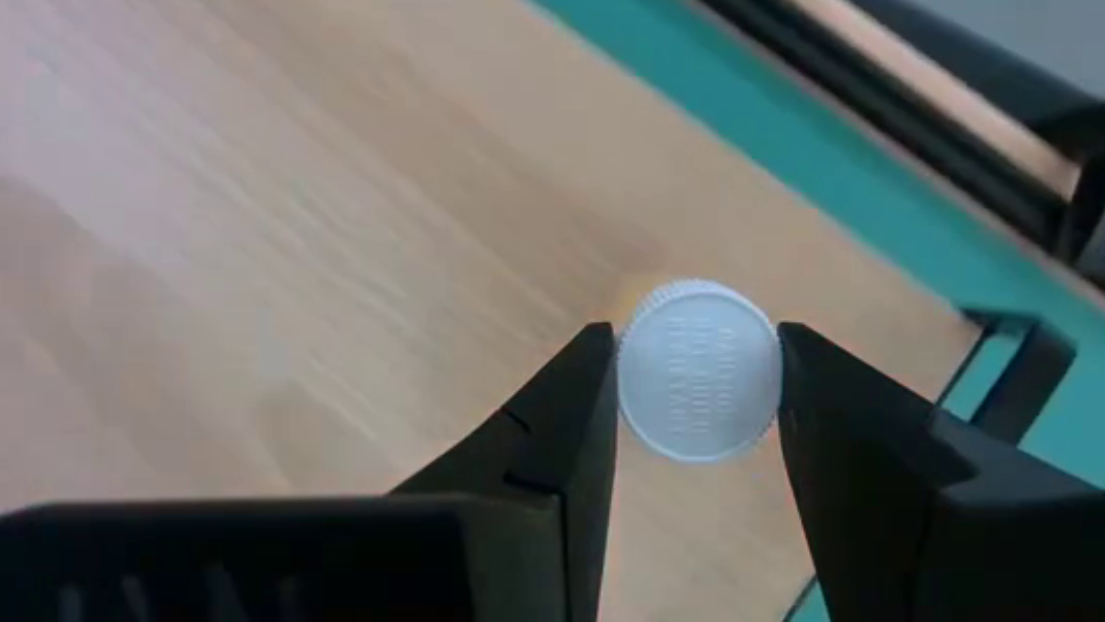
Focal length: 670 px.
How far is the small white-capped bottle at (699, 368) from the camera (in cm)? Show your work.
Real span ≈ 2.7 cm
Edge pixels: (699, 280), (699, 461)
Span in pixels = 461 − 280 = 181 px
Depth = focal length × real span ÷ span in pixels = 670 × 2.7 ÷ 181 = 10.0 cm
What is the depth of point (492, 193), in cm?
17.4
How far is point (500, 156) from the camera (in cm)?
17.5
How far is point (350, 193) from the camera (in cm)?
17.4
